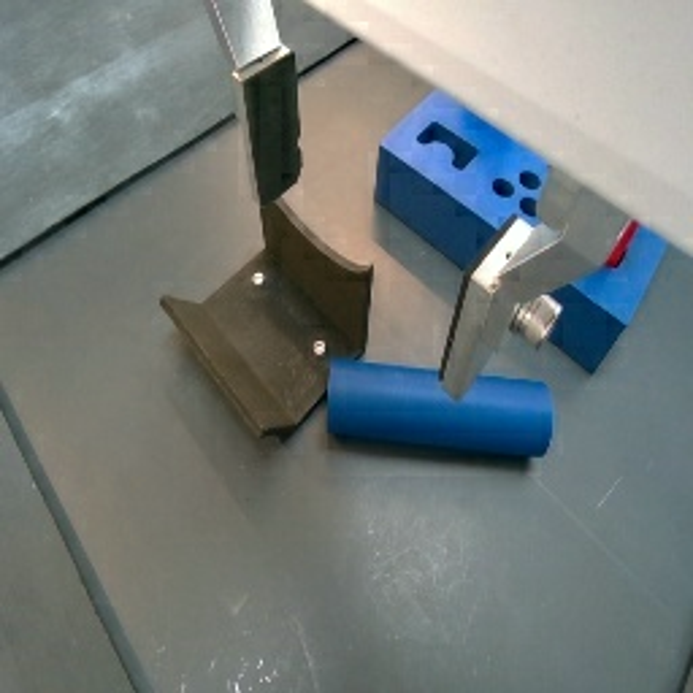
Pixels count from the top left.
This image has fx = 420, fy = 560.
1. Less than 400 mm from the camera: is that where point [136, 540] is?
Yes
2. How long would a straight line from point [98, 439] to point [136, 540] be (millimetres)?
68
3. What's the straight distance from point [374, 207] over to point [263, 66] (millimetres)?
274
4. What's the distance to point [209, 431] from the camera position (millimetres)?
309
